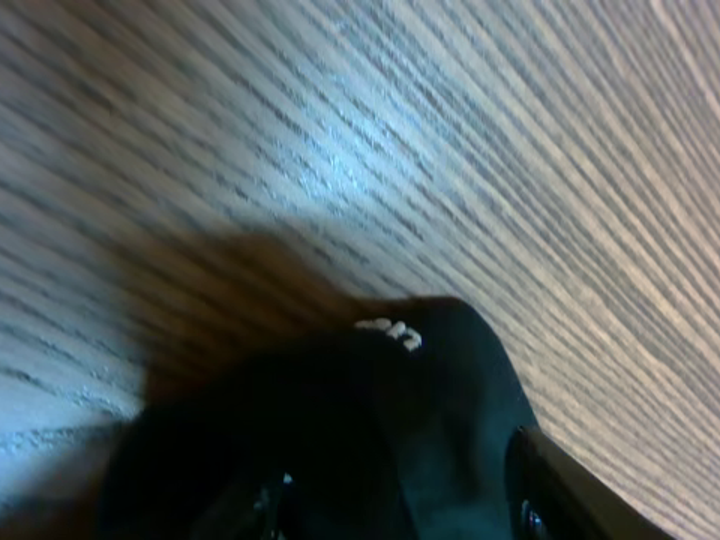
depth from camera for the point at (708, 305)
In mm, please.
About 138mm.

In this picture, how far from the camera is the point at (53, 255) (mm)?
About 84mm.

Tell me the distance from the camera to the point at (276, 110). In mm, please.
About 86mm.

